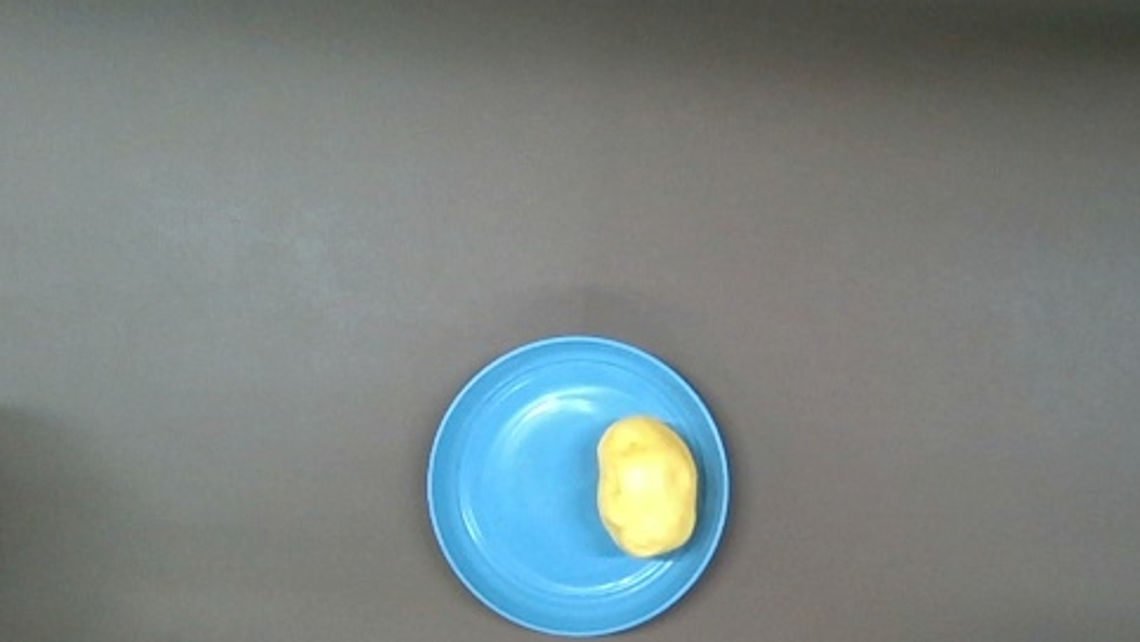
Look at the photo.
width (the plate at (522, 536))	20.0 cm
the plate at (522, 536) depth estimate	62.0 cm
